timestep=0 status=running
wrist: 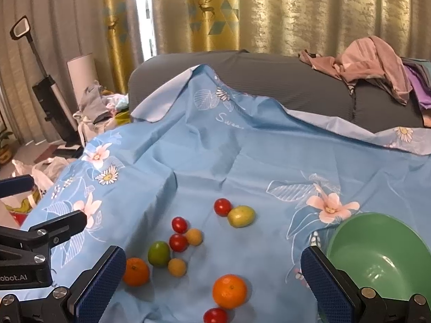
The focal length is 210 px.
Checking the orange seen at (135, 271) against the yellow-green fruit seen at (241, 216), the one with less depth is the orange.
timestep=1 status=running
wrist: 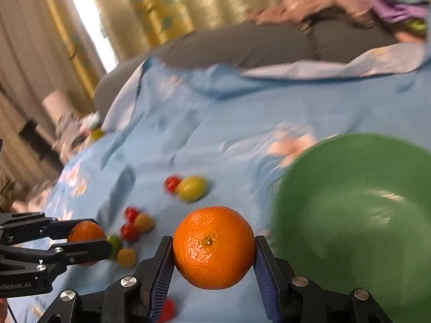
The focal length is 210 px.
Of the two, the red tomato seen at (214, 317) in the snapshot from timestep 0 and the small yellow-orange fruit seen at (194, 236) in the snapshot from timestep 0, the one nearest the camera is the red tomato.
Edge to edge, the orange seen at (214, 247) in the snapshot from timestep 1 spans 43 mm.
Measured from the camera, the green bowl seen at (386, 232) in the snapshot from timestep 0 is 253 mm away.
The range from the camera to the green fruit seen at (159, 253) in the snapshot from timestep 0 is 293 mm.
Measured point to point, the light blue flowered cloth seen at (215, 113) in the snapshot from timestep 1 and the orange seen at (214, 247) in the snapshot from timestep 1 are 443 mm apart.
